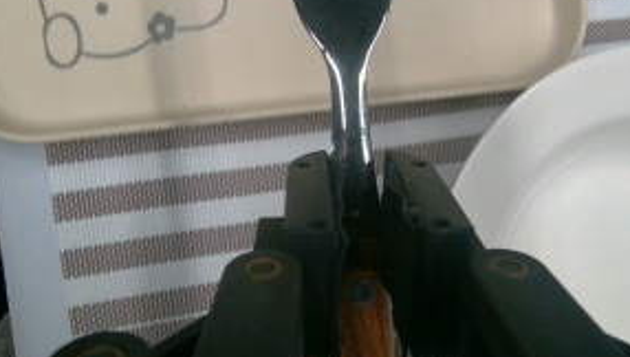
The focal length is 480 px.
- which of the point at [346, 38] and the spot at [234, 27] does the camera see from farther away
Tell me briefly.
- The spot at [234, 27].
- I'm wondering how far the spot at [316, 3] is from the spot at [547, 241]. Answer in mm. Tell me briefly.
- Roughly 178 mm in a straight line.
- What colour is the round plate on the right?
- The plate is white.
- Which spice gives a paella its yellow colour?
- Saffron
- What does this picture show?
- A dark gripper holds a metal utensil over a striped placemat, with a beige tray decorated with a line drawing at the top and a white plate on the right.
- Report the point-to-point distance between the spot at [483, 190] and the point at [346, 38]. Answer in mm. Tell me briefly.
- Best guess: 115 mm.
- Does the spot at [483, 190] appear closer to the camera than the spot at [547, 241] in this picture?
- Yes
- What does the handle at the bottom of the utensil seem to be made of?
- Wood
